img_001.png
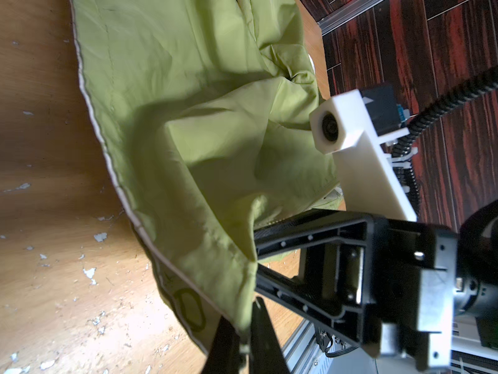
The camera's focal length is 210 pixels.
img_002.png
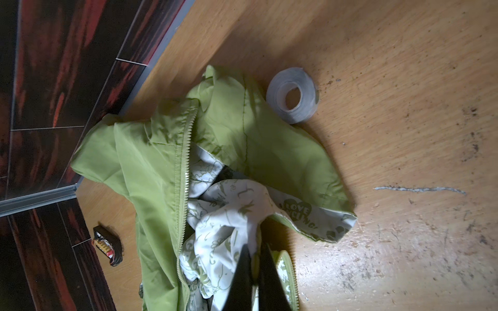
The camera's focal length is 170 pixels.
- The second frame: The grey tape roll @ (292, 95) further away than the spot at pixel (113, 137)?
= Nope
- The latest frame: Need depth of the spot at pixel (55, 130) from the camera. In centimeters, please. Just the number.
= 39.6
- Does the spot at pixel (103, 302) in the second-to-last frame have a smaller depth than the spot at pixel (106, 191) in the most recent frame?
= Yep
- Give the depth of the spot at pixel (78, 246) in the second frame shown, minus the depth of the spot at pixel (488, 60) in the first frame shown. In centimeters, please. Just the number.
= 14.1
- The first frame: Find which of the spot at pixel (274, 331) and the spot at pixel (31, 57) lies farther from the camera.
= spot at pixel (31, 57)
